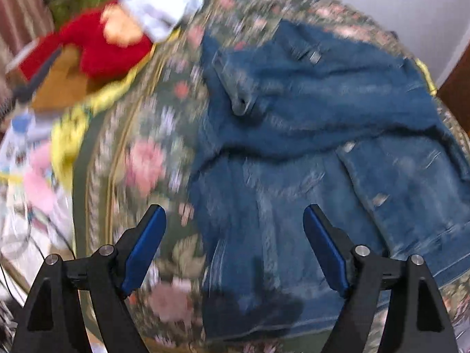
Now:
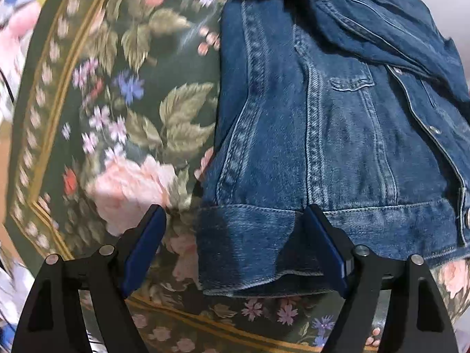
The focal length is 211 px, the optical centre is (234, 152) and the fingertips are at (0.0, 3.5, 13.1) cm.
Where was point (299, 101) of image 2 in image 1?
[254, 227]
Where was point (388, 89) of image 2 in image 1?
[337, 174]
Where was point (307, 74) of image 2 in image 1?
[258, 204]
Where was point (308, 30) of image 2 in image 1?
[258, 159]
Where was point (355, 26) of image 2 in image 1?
[301, 125]
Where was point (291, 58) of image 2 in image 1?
[243, 197]
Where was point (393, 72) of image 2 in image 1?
[342, 152]
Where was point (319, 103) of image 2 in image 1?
[269, 223]
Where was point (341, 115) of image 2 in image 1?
[287, 226]
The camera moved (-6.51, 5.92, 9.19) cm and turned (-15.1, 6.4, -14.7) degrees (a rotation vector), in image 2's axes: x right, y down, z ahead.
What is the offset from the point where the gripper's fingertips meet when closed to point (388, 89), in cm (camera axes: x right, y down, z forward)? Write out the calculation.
In image 1: (337, 174)
Lens distortion: too large to triangulate
Depth by eye ≈ 18.3 cm
Right of the camera ≈ 17.2 cm
Down from the camera ≈ -7.1 cm
From the fingertips = (right, down, depth) - fingertips = (17.2, -7.1, 18.3) - (0.0, 3.5, 13.1) = (17.2, -10.6, 5.2) cm
Between the fingers? no
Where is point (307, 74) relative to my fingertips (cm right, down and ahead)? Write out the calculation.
In image 1: (258, 204)
Lens distortion: too large to triangulate
Depth by eye ≈ 15.1 cm
Right of the camera ≈ 5.7 cm
Down from the camera ≈ -6.1 cm
From the fingertips = (right, down, depth) - fingertips = (5.7, -6.1, 15.1) - (0.0, 3.5, 13.1) = (5.7, -9.6, 2.0) cm
Between the fingers? no
